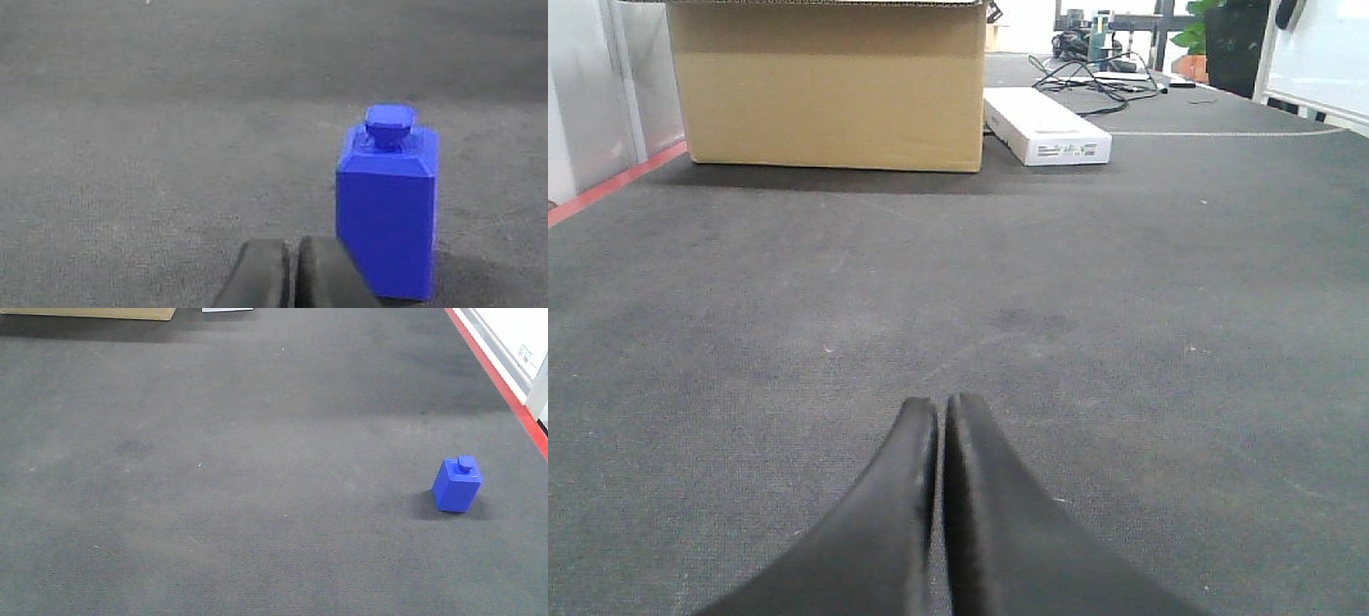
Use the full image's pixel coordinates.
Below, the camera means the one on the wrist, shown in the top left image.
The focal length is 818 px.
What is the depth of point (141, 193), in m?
0.51
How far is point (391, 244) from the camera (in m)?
0.39
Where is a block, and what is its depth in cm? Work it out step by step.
Location: (389, 207)
Endpoints: (387, 104), (387, 296)
Span in the image = 296 − 104 = 192 px
True span ≈ 9.4 cm
Distance from the camera = focal length × true span ÷ span in the image = 818 × 9.4 ÷ 192 = 40.0 cm
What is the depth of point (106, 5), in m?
0.87
